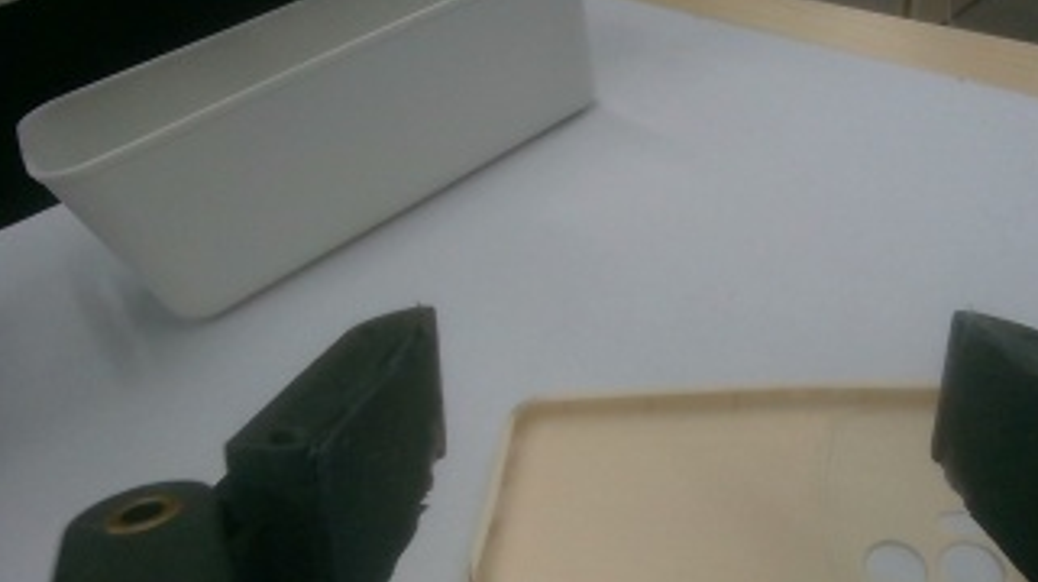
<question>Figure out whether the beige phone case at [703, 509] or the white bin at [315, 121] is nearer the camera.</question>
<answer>beige phone case</answer>
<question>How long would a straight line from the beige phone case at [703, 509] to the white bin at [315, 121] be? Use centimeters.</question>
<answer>24.8</answer>
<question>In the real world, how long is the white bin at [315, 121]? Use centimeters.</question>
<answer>25.6</answer>
